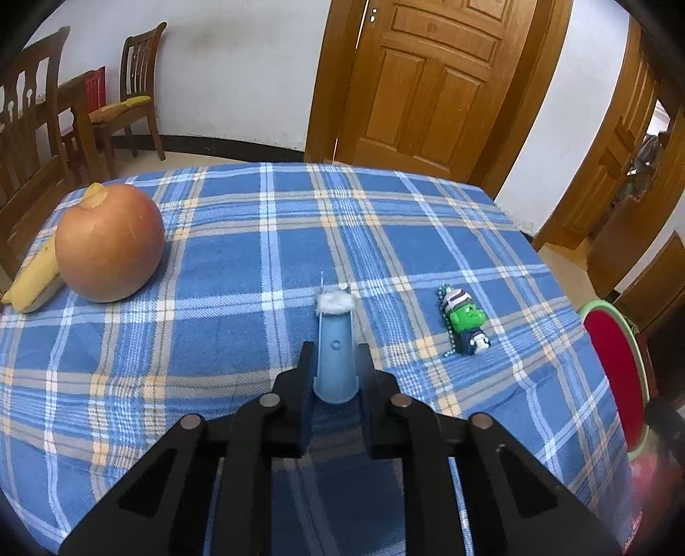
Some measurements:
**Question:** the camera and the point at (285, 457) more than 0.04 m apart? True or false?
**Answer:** true

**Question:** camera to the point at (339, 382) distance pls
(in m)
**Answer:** approx. 0.113 m

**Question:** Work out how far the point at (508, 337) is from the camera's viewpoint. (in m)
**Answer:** approx. 0.160 m

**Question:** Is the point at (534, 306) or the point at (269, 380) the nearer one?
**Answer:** the point at (269, 380)

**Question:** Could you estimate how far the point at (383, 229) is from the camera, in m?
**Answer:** approx. 0.207 m

